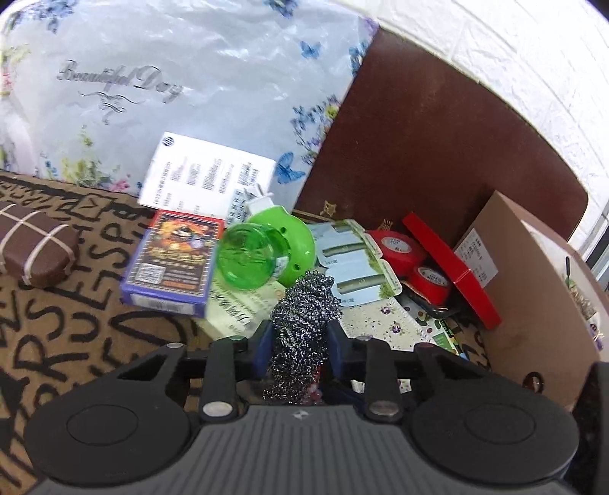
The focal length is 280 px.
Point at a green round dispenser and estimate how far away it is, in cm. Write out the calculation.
Pixel: (266, 251)
Edges: (217, 253), (288, 261)
Apparent span = sqrt((288 - 217)^2 + (261 - 253)^2) = 71 px
Physical span ≈ 5.0 cm
Distance = focal length * physical span / apparent span = 280 * 5.0 / 71 = 19.7 cm
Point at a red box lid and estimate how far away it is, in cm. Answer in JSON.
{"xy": [453, 266], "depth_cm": 22.4}
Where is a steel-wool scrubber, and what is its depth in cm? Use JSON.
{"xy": [304, 312], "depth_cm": 14.0}
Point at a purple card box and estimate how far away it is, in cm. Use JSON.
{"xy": [171, 262], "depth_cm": 18.2}
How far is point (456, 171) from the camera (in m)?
0.291
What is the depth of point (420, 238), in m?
0.288
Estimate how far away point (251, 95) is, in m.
0.238
